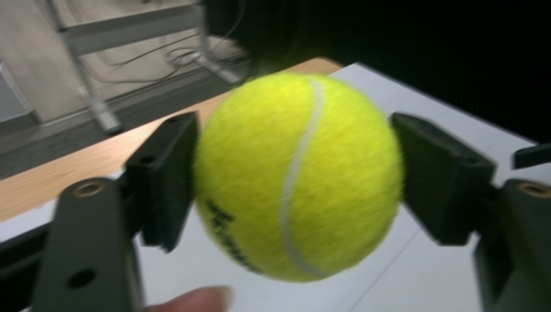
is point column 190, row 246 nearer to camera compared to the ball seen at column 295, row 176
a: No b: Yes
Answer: a: No
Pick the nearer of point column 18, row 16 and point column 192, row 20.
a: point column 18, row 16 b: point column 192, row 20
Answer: b: point column 192, row 20
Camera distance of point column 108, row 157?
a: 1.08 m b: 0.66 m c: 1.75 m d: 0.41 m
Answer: d: 0.41 m
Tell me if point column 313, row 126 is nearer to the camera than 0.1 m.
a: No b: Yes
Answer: b: Yes
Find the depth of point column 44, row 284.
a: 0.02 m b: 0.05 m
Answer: b: 0.05 m
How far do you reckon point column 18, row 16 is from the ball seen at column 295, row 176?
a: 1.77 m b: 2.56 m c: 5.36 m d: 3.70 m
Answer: d: 3.70 m
